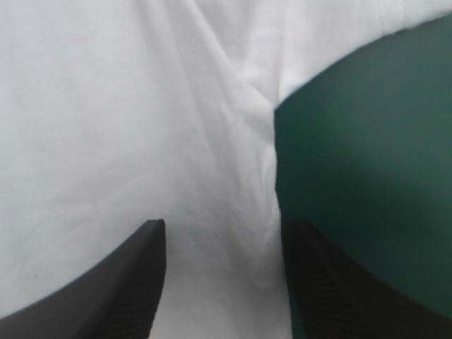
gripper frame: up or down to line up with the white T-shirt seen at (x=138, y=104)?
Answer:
up
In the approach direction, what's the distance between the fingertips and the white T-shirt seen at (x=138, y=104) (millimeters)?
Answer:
13mm
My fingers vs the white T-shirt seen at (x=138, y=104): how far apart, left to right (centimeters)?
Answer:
3.1cm to the left
